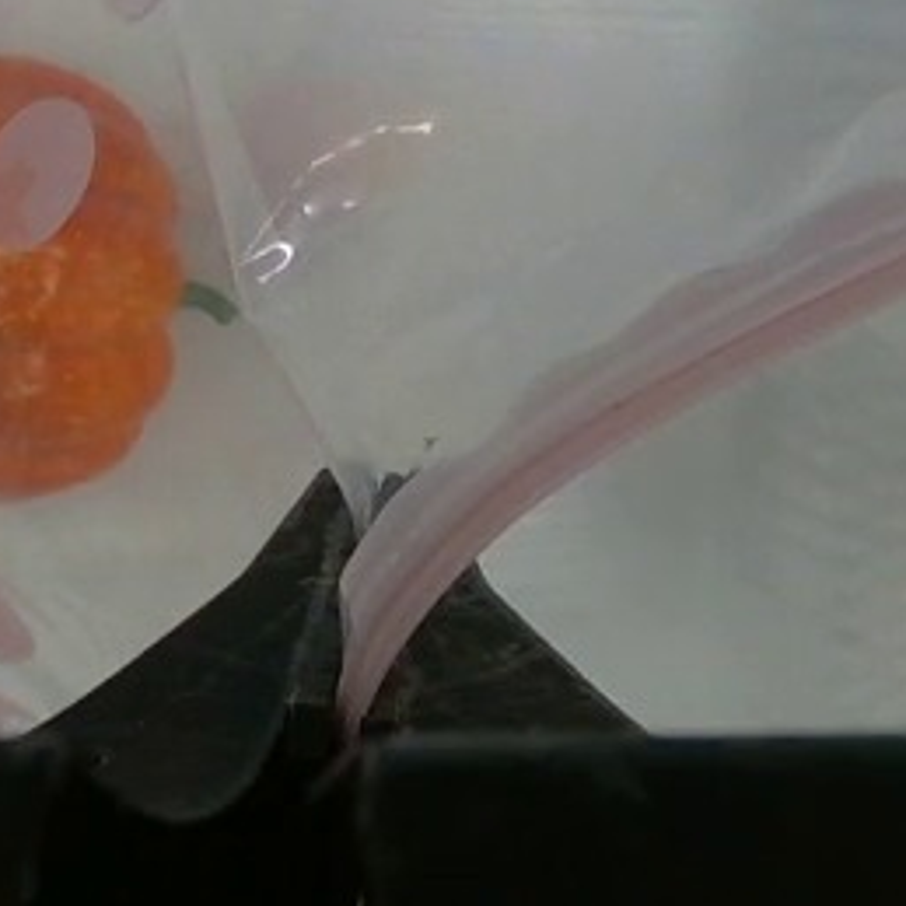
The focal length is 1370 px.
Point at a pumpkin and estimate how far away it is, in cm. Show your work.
Location: (22, 257)
Edges: (3, 57), (3, 498)
Size in pixels = 498 - 57 = 441 px
Actual size ≈ 9.6 cm
Depth = focal length × actual size / size in pixels = 1370 × 9.6 / 441 = 29.8 cm
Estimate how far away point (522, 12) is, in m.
0.33
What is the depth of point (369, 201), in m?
0.33
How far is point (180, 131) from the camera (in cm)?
31.2
